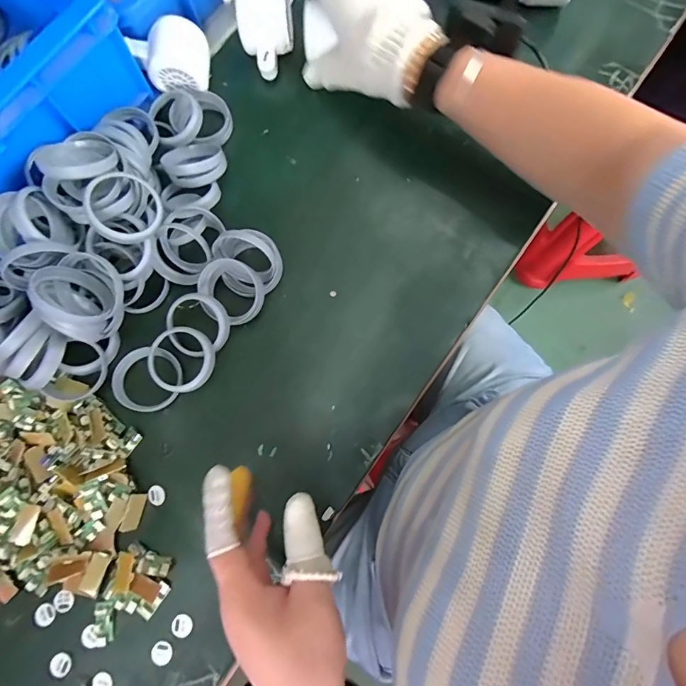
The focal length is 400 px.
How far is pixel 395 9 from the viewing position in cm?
36.0

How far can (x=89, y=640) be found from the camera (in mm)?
338

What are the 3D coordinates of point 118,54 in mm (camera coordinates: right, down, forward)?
(-212, -273, 378)

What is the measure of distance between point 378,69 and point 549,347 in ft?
2.327

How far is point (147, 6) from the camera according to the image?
38.9 centimetres

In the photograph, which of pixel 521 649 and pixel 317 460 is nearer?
pixel 521 649

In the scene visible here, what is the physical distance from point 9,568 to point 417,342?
41.7 cm

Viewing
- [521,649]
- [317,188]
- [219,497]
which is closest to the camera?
[521,649]

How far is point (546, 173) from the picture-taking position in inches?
13.77

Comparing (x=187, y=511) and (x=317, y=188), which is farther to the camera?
(x=317, y=188)

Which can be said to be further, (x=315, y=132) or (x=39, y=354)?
(x=315, y=132)

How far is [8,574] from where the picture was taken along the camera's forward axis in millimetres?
353

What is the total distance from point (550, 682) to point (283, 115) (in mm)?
505

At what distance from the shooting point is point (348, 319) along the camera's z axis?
385mm

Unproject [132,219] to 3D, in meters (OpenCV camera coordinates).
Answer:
(-0.187, -0.110, 0.355)

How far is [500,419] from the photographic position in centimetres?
26.6

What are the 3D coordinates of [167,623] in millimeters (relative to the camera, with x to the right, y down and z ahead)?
(-148, 237, 337)

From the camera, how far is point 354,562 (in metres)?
0.490

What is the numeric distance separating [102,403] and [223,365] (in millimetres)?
115

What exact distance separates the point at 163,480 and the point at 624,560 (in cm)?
34.0

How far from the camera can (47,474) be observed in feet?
1.188

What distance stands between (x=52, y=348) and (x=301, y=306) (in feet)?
0.742

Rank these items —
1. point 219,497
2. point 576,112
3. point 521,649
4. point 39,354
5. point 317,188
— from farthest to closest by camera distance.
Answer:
point 317,188 > point 39,354 > point 576,112 > point 219,497 > point 521,649
